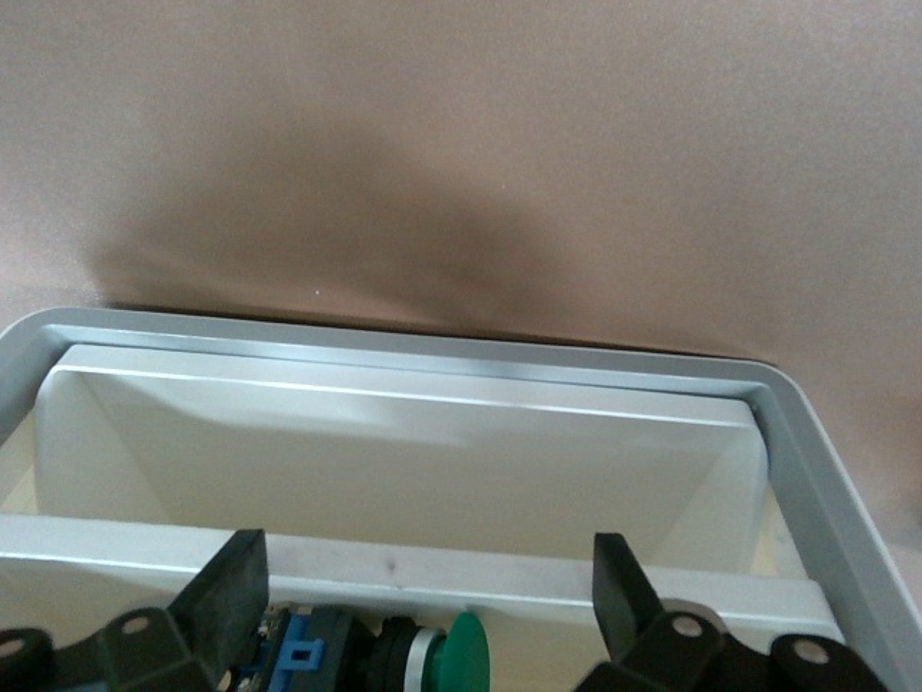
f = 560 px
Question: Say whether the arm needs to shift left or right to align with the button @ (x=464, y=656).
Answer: right

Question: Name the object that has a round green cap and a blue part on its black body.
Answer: a push button

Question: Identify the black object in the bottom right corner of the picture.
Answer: a gripper finger

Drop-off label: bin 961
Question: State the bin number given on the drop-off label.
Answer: bin 961

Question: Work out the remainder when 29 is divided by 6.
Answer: 5

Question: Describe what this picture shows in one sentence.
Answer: Black gripper fingers are on either side of a green-capped push button, above a grey-rimmed container with white compartments on a brown surface.

